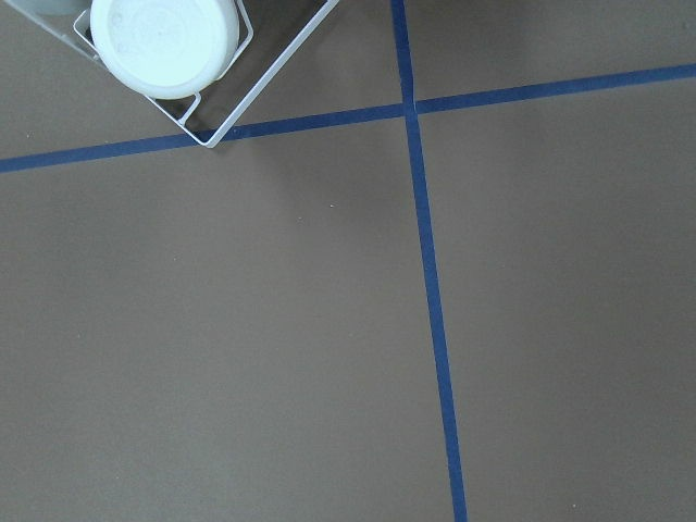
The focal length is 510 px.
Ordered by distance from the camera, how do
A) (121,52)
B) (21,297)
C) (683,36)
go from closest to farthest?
(121,52) → (683,36) → (21,297)

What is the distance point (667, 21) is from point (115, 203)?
0.429 m

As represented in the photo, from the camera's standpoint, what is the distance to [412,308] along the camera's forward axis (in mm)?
385

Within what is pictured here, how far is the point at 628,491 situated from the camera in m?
0.390

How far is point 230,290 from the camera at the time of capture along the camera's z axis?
15.29 inches

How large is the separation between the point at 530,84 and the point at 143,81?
0.272 metres

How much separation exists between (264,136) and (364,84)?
0.084 metres

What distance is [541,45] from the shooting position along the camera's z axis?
368 millimetres

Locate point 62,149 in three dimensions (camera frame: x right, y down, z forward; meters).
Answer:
(-0.218, -0.087, 0.385)

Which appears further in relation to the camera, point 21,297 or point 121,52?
point 21,297

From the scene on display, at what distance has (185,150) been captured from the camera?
381 millimetres

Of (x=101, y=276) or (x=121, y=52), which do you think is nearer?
(x=121, y=52)

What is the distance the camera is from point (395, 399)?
15.38 inches

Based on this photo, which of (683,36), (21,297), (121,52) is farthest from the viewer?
(21,297)

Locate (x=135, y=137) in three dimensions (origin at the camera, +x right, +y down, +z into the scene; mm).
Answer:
(-161, -96, 382)

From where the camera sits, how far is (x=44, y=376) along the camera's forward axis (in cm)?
39.8

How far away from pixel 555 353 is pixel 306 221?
21.4 centimetres

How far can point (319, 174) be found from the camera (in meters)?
0.380

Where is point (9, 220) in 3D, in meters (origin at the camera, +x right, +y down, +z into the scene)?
(-0.262, -0.034, 0.390)

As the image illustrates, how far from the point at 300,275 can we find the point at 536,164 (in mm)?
194

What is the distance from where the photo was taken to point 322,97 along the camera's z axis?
1.232 ft

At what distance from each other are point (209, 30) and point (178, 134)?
174 mm
